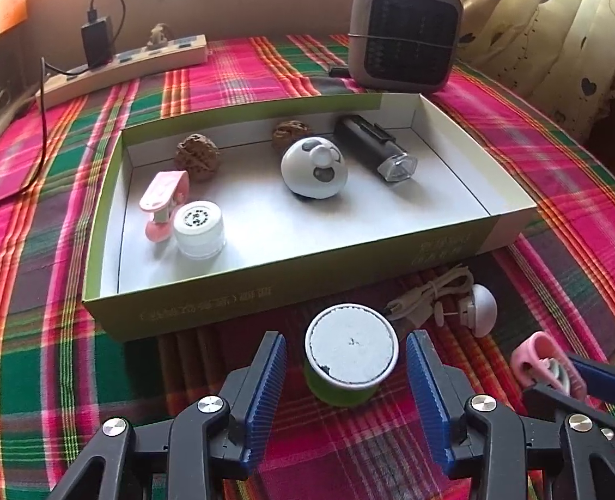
Give me the range from the camera to the green-sided box seen at (214,303). (in centimeters) 13.6
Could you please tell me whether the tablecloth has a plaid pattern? Yes, the tablecloth has a colorful plaid pattern.
What is the distance between the camera and the black flashlight seen at (375,147) in centimeters? 21.5
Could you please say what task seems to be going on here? The gripper seems to be about to pick up the round container in front of the box, perhaps to put it in with the other items.
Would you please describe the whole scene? A shallow box with green sides and a white interior sits on a brightly colored plaid cloth, holding several small items such as two brown walnut-like objects and a black flashlight-like object. A round container with a pale lid stands in front of the box, near a white cable and a pink item. Black gripper parts with blue pads are in the foreground, and a power strip and a dark boxy appliance are in the background.
Distance, the small heater seen at (402,41) to the green-sided box seen at (214,303) in centimeters? 30.6
How much farther away does the power strip seen at (127,66) sit than the white cap seen at (199,229) in centimeters? 17.9
